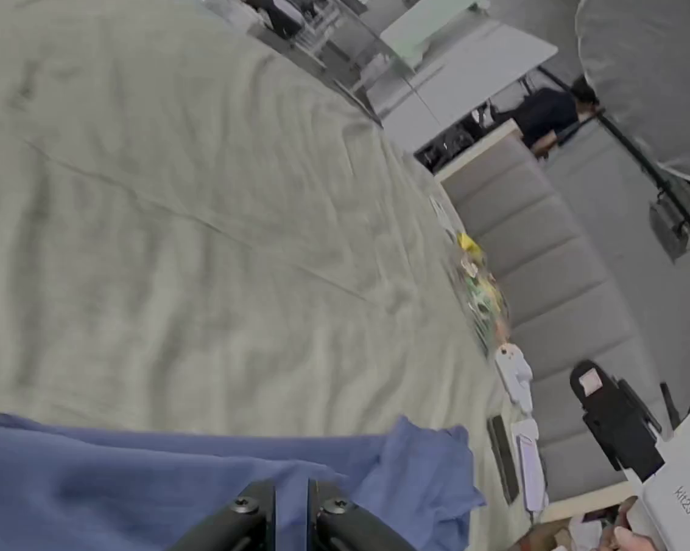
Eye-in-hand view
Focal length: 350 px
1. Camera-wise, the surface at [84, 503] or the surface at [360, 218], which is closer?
The nearer one is the surface at [84, 503].
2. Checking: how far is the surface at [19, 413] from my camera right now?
That's 4.3 inches.
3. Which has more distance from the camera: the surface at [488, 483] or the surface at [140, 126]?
Farther: the surface at [488, 483]
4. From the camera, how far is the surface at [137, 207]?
That's 9.3 inches.
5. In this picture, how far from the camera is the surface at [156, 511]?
That's 5.3 inches.
